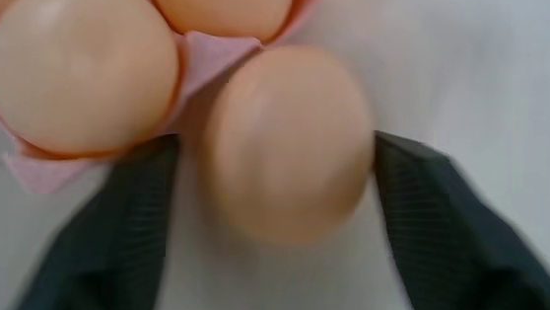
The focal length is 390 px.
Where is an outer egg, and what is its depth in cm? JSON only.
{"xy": [287, 156], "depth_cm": 7.9}
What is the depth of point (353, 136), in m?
0.085
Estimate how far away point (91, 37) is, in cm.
7.4
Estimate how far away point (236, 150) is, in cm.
8.0
